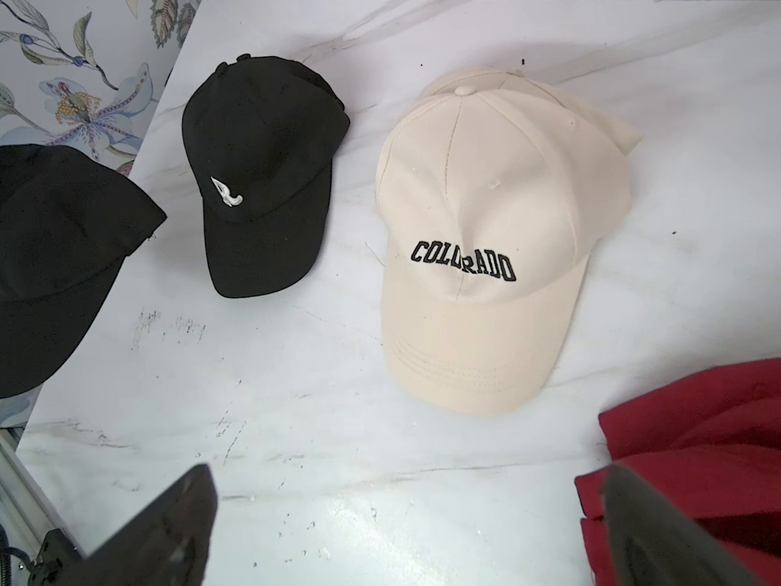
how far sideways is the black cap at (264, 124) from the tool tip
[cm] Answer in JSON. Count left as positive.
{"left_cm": 13.5}

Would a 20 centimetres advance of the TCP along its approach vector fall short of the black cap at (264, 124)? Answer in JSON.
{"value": true}

